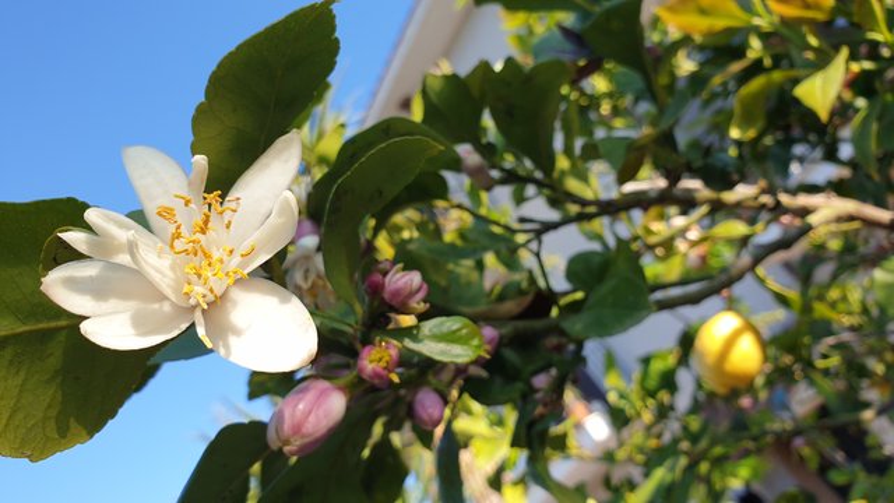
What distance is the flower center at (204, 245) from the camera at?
~21.1 centimetres
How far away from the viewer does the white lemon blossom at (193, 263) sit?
~20.6 centimetres
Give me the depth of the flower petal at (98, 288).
~19.7 centimetres
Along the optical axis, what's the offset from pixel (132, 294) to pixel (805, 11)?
~9.8 centimetres
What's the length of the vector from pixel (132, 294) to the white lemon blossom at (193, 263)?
~1.2 centimetres
